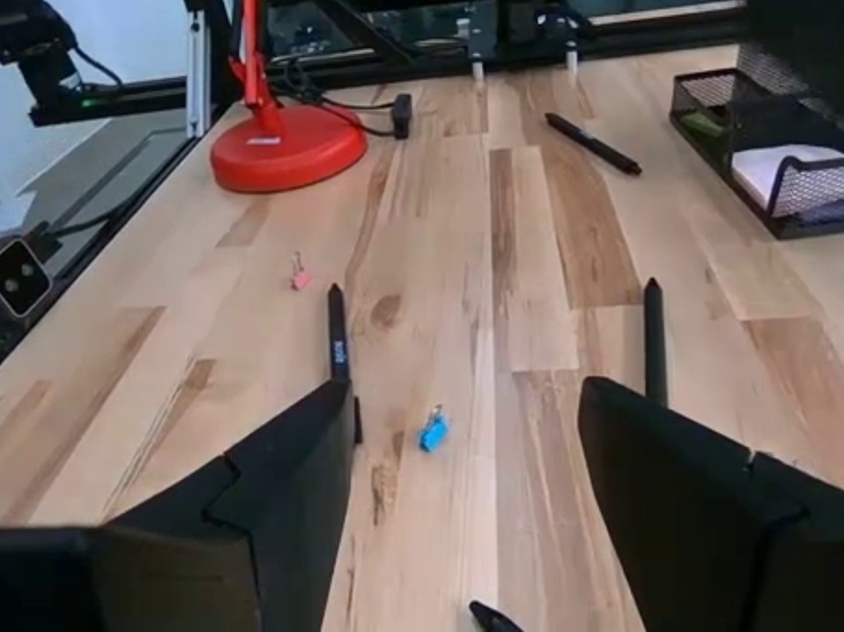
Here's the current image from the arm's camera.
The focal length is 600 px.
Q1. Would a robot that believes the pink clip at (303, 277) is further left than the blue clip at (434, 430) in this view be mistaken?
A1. No.

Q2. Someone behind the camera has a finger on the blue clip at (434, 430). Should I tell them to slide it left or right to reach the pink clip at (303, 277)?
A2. Left.

